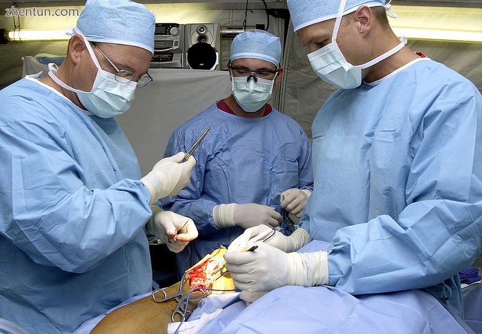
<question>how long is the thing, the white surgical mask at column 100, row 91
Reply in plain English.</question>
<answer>About 0.7 feet.</answer>
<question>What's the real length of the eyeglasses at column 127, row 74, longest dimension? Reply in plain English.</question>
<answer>0.5 feet, roughly.</answer>
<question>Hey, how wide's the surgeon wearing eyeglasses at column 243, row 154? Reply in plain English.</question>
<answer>Somewhere near 1.4 feet.</answer>
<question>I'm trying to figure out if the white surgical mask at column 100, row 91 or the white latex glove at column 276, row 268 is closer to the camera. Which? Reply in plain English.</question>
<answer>The white latex glove.</answer>
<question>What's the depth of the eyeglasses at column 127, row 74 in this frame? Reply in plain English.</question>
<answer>About 5.3 feet.</answer>
